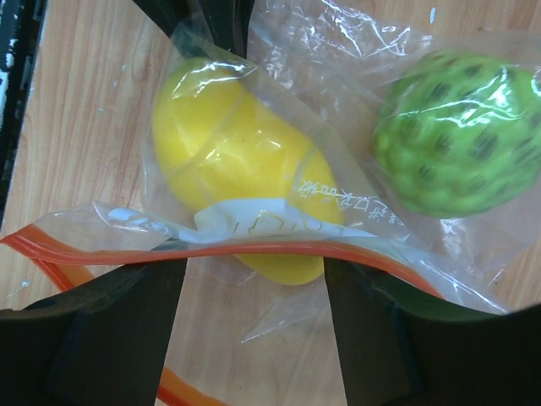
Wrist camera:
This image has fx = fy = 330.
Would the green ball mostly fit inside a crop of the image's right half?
yes
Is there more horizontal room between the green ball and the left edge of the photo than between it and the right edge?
yes
